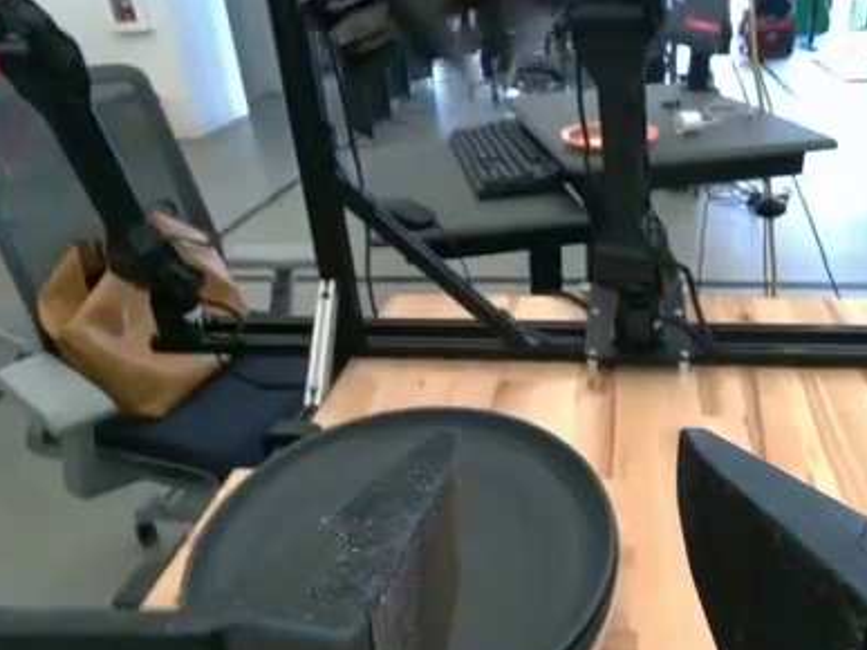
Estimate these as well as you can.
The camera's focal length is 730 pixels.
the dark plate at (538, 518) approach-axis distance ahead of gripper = 0.205m
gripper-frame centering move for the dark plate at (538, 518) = right 0.002m, down 0.153m
